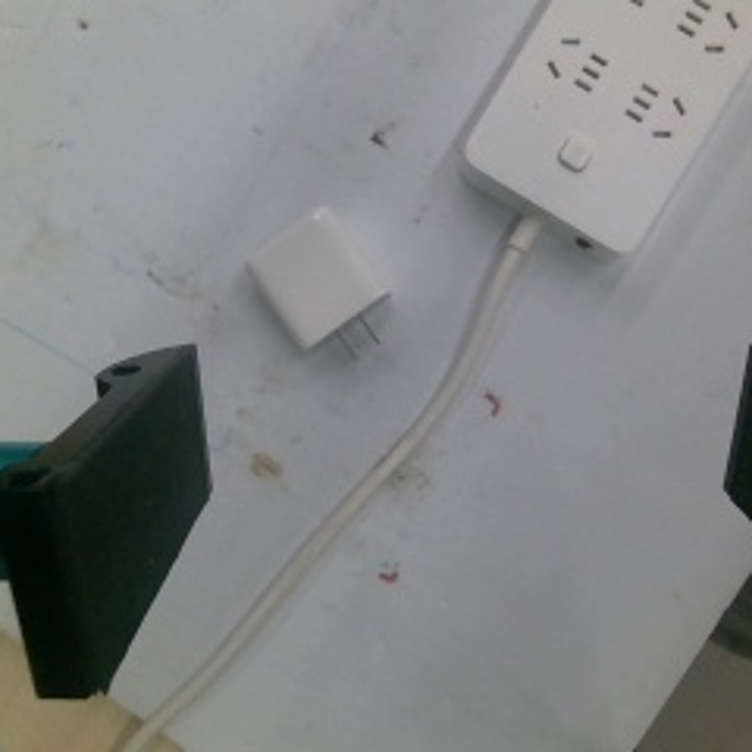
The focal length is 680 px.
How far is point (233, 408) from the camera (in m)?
0.331
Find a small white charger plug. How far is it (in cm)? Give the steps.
Position in the image: (321, 283)
Edges: (282, 231), (366, 349)
Size in pixels = √((366 - 282)² + (349 - 231)²) = 145 px
Real size ≈ 6.7 cm
Depth = focal length × real size / size in pixels = 680 × 6.7 / 145 = 31.4 cm
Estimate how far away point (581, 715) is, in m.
0.327
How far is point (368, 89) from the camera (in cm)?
32.4
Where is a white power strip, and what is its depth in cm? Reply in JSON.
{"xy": [621, 108], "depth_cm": 29.0}
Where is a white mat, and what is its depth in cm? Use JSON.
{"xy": [54, 155], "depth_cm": 33.2}
